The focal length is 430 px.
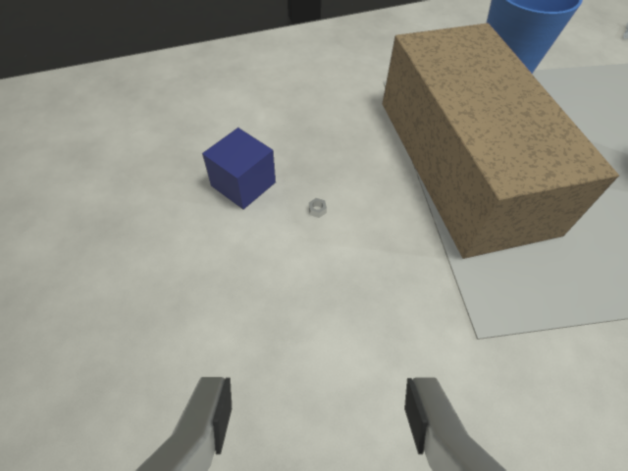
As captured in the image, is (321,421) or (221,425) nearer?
(221,425)

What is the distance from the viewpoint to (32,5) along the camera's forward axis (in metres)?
2.181

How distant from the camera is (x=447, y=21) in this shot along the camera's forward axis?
1.996ft

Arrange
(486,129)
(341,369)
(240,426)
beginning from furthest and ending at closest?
(486,129)
(341,369)
(240,426)

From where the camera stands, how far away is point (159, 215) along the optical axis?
408 mm

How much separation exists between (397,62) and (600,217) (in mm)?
251

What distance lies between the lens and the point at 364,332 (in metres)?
0.347

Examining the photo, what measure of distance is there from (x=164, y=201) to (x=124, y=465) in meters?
0.229

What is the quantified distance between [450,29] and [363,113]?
0.122 metres

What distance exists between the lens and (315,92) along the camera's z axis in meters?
0.514

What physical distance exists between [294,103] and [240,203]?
0.539ft

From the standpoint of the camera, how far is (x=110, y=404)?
0.312m

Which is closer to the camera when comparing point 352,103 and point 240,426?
point 240,426

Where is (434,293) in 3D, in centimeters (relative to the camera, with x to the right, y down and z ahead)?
(10.4, 5.0, 36.8)

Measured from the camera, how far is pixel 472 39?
1.398 feet

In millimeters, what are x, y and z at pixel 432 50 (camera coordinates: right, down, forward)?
(115, -180, 414)

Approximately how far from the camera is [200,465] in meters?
0.115
